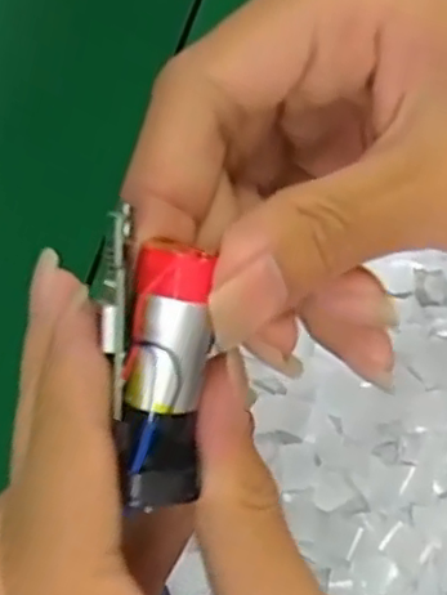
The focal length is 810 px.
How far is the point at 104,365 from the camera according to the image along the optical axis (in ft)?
0.461

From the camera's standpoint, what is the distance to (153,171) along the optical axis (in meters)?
0.149

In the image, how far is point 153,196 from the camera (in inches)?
5.85

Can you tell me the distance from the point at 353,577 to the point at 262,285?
0.715 feet

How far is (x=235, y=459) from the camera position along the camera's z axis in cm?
15.2

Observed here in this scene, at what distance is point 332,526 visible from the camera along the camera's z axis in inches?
12.96

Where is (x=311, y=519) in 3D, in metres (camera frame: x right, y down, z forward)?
(0.037, 0.092, 0.331)

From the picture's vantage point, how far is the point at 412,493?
1.074 ft

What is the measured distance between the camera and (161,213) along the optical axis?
149 millimetres

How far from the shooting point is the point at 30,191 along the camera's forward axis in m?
0.593

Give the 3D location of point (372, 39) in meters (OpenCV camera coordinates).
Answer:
(0.029, -0.049, 0.153)

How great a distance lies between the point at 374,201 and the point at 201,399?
0.050 meters

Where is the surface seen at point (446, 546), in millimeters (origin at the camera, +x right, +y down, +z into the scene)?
(91, 102, 320)

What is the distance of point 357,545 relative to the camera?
0.325 m

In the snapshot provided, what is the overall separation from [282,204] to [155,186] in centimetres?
2.4
